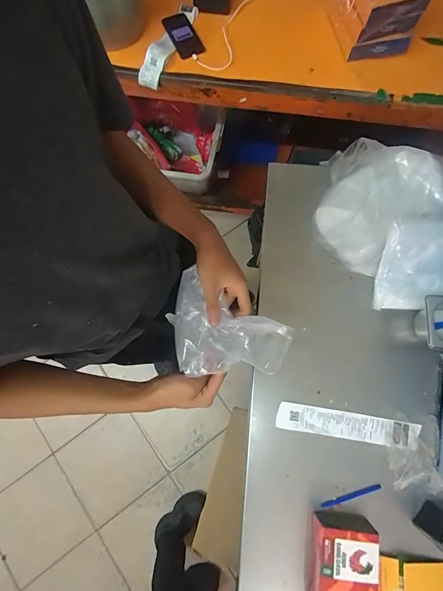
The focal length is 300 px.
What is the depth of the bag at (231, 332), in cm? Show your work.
Opposite edges: (174, 331), (293, 331)
Actual size across the line of sight ≈ 18.9 cm
Apparent size = 293 − 174 = 119 px
Distance from the camera = focal length × actual size ÷ apparent size = 300 × 18.9 ÷ 119 = 47.6 cm
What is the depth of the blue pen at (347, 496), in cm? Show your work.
Opposite edges: (320, 507), (380, 485)
Actual size across the line of sight ≈ 13.7 cm
Apparent size = √((380 − 320)² + (507 − 485)²) = 64 px
Distance from the camera = focal length × actual size ÷ apparent size = 300 × 13.7 ÷ 64 = 64.2 cm
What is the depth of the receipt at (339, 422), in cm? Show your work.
Opposite edges: (276, 414), (418, 438)
Actual size across the line of sight ≈ 31.7 cm
Apparent size = √((418 − 276)² + (438 − 414)²) = 144 px
Distance from the camera = focal length × actual size ÷ apparent size = 300 × 31.7 ÷ 144 = 66.0 cm
